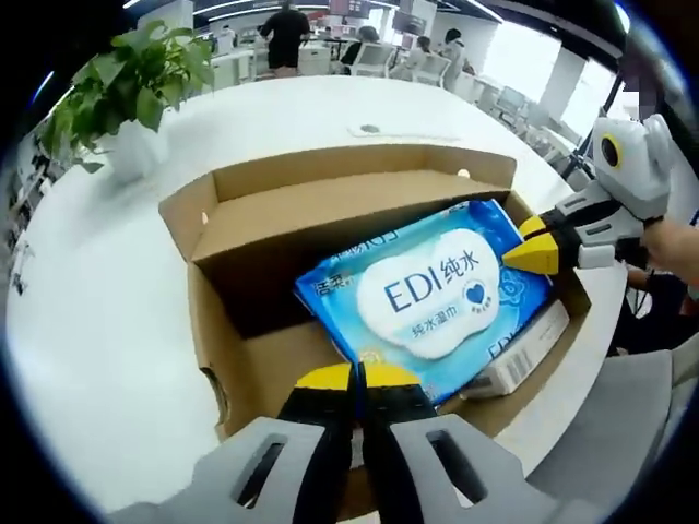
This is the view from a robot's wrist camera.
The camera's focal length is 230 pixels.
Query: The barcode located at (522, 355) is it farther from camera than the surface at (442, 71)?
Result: Nope.
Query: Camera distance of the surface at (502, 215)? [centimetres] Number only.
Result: 16.1
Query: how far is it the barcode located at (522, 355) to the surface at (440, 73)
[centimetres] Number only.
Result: 339.2
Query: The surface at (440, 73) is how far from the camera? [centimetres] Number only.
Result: 216.0
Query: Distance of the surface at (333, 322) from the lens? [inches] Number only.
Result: 5.3
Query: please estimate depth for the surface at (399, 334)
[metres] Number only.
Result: 0.135
